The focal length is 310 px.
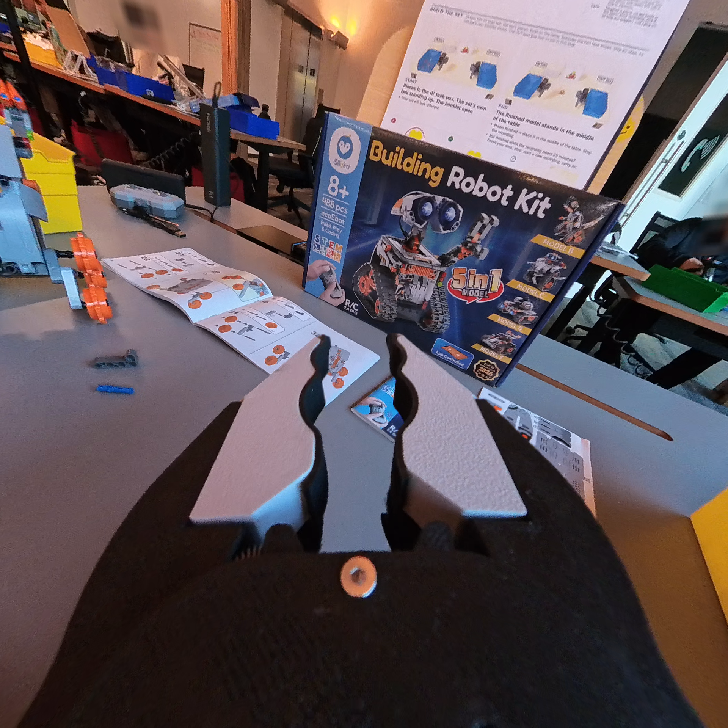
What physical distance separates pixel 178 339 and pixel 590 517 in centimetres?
36.0

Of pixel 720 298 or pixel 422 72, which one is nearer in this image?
pixel 422 72

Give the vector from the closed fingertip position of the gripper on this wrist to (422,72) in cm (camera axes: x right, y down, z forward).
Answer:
(7.9, -37.4, 25.3)

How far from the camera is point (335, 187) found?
0.379m

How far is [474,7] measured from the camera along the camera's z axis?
1.237 ft

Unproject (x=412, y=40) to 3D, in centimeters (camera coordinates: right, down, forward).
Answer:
(6.4, -42.7, 40.3)

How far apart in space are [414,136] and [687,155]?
407.0cm

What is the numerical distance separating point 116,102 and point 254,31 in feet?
13.351

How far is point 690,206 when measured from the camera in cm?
317.5

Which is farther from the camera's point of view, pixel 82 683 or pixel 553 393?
pixel 553 393

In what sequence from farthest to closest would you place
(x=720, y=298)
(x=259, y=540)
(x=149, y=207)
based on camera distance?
(x=720, y=298) > (x=149, y=207) > (x=259, y=540)

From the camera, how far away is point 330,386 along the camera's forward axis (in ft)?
1.052

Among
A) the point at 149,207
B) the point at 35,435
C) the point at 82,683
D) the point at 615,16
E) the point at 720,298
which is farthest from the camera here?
the point at 720,298

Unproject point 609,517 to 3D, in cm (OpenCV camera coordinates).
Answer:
(22.5, 14.1, 28.0)

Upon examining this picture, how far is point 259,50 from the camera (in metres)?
4.895

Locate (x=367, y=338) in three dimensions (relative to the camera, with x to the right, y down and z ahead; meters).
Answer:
(0.005, -0.035, 0.416)

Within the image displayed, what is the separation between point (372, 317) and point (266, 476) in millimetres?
381

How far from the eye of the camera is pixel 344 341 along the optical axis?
39.5cm

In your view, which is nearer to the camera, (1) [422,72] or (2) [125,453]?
(2) [125,453]

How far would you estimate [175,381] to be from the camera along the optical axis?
0.278 metres

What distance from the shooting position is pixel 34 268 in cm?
26.9

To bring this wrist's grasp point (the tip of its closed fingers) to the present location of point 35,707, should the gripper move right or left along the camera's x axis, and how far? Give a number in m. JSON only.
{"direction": "left", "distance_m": 0.042}

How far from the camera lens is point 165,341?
31.5 cm

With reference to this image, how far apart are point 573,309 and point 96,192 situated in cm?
208.2

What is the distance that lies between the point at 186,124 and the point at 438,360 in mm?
2671

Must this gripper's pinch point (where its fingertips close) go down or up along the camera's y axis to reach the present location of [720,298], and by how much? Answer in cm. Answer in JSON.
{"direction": "up", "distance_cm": 26.2}

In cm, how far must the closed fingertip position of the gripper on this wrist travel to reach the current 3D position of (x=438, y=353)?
27.9
